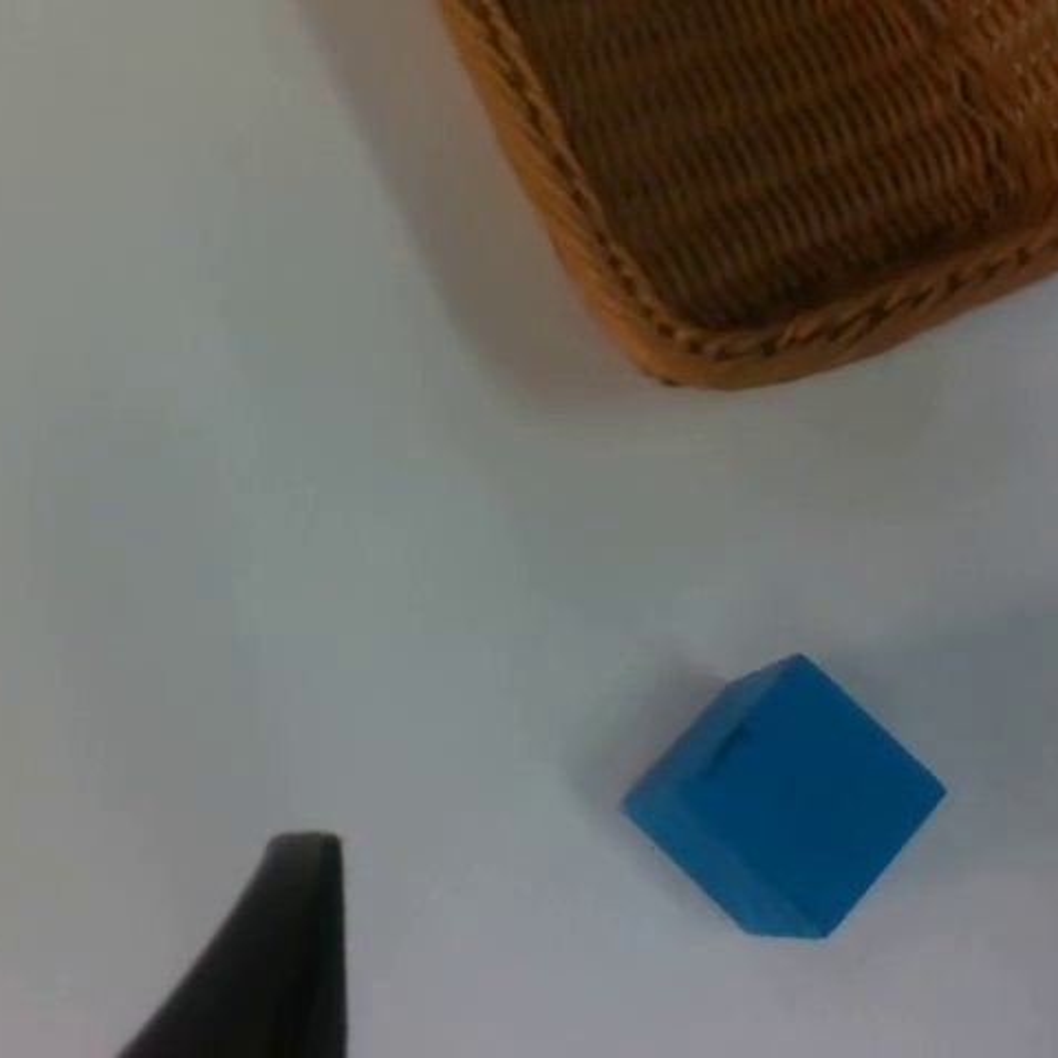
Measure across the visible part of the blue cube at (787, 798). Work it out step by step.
Physical size ≈ 6.2 cm
Opposite edges: (703, 889), (868, 713)
Size in pixels = √((868 - 703)² + (889 - 713)²) = 241 px
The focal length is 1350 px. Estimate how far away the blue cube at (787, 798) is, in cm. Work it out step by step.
Distance from the camera = focal length · physical size / size in pixels = 1350 · 6.2 / 241 = 34.7 cm
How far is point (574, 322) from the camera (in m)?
0.41
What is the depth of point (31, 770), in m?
0.36
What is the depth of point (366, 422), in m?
0.39
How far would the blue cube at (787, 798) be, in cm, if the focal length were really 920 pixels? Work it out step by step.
Distance from the camera = focal length · physical size / size in pixels = 920 · 6.2 / 241 = 23.7 cm
